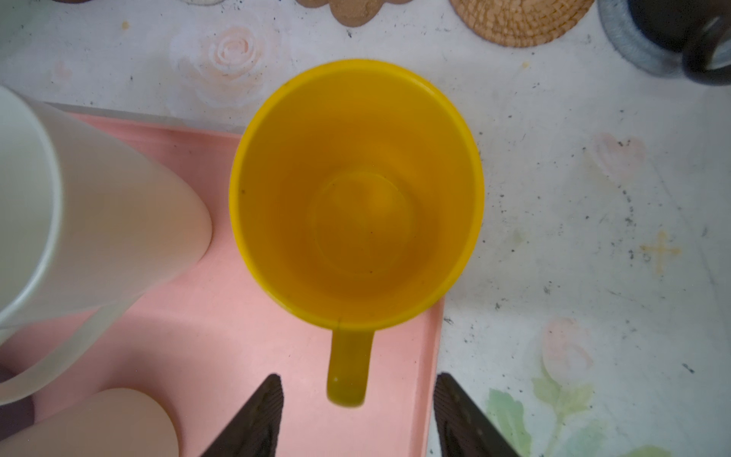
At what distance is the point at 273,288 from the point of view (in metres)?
0.080

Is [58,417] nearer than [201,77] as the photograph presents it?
Yes

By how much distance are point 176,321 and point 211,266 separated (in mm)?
45

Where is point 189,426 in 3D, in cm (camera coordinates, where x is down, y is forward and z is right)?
(12.2, 18.1, -11.9)

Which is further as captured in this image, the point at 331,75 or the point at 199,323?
the point at 199,323

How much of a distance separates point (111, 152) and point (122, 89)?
138mm

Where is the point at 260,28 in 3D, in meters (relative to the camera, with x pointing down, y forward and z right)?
(-0.148, 0.190, -0.072)

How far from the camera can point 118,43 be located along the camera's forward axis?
195 mm

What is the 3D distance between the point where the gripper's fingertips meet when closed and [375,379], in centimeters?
9.0

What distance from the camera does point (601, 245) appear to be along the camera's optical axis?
175 mm

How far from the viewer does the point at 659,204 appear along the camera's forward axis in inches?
6.85

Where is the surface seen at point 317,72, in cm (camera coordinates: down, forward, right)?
(-5.1, 8.2, -1.3)

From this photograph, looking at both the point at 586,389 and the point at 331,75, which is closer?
the point at 331,75

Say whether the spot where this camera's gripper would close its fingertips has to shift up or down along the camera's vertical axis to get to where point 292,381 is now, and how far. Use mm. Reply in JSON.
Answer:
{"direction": "down", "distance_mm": 40}

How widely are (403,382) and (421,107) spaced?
0.159 meters

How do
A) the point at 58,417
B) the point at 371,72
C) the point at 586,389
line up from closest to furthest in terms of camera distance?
1. the point at 371,72
2. the point at 58,417
3. the point at 586,389

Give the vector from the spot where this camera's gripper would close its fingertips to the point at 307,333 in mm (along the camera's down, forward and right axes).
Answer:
(9, 84, -34)

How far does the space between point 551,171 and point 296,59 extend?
0.198 metres

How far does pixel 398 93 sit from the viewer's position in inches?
3.43

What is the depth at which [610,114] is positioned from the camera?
17.7cm

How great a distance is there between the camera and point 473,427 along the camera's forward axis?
6.7cm

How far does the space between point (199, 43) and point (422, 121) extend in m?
0.199

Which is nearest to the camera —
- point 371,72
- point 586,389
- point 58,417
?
point 371,72

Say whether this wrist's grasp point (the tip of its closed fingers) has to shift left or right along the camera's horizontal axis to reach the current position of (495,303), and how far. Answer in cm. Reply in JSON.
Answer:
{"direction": "right", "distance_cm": 9.6}

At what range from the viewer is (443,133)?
88mm

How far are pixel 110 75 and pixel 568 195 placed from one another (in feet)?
1.133

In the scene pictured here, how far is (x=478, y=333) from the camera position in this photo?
177 mm
